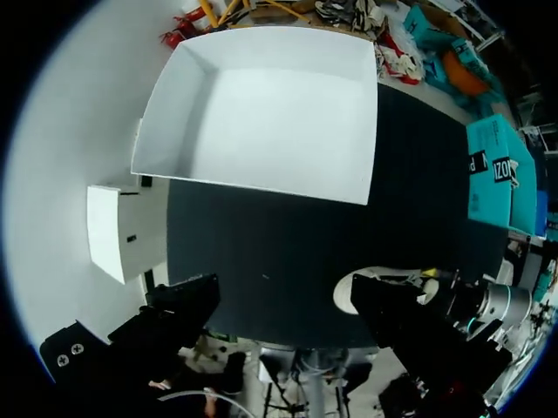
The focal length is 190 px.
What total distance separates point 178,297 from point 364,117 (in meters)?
0.314

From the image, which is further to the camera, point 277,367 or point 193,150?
point 277,367

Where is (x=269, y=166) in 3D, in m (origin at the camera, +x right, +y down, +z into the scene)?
(-0.028, -0.093, 0.355)

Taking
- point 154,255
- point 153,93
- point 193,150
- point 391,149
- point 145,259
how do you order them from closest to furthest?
1. point 153,93
2. point 391,149
3. point 193,150
4. point 145,259
5. point 154,255

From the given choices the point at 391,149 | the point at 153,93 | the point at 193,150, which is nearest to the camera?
the point at 153,93

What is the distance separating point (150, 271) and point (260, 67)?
1639 mm

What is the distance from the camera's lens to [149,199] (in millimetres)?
811

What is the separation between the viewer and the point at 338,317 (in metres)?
0.374

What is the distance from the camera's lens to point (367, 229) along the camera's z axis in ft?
1.149

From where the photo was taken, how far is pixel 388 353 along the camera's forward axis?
1.145 meters

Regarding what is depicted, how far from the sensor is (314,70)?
318 mm

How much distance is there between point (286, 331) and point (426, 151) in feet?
1.812

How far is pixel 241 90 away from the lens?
343 millimetres

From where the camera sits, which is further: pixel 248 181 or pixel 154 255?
pixel 154 255

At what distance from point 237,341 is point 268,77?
5.606 ft

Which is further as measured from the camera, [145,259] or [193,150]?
[145,259]

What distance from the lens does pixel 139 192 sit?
719mm

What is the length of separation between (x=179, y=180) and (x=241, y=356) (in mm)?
1494

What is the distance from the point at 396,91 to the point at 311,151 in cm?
28.3

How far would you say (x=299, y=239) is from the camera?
36.3 centimetres

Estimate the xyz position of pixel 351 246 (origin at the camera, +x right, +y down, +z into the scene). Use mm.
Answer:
(139, 68, 356)

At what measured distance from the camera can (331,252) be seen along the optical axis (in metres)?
0.360

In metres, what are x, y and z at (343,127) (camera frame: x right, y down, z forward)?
(0.121, -0.177, 0.336)
